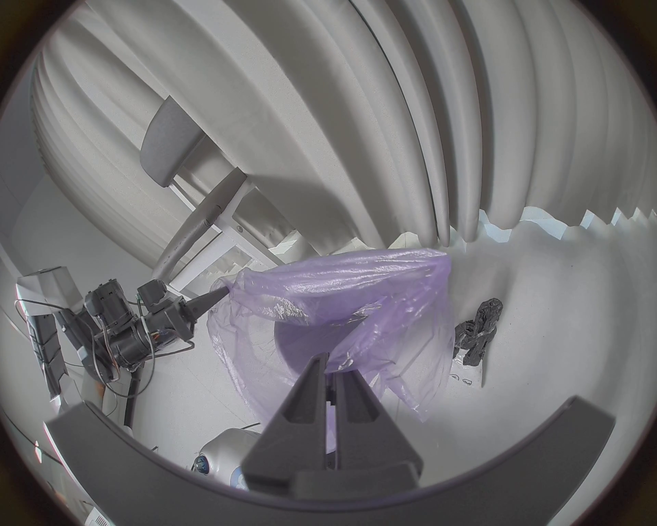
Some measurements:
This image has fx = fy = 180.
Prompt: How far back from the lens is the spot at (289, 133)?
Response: About 37 centimeters.

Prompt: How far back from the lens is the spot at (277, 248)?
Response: About 90 centimeters.

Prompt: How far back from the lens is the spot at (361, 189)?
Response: About 39 centimeters.

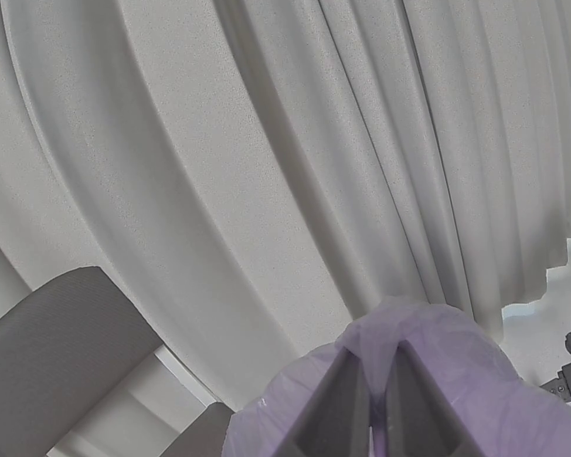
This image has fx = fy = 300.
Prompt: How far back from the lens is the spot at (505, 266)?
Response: About 77 centimeters.

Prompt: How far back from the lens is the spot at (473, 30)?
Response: About 49 centimeters.

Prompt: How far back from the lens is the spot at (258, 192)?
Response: About 43 centimeters.

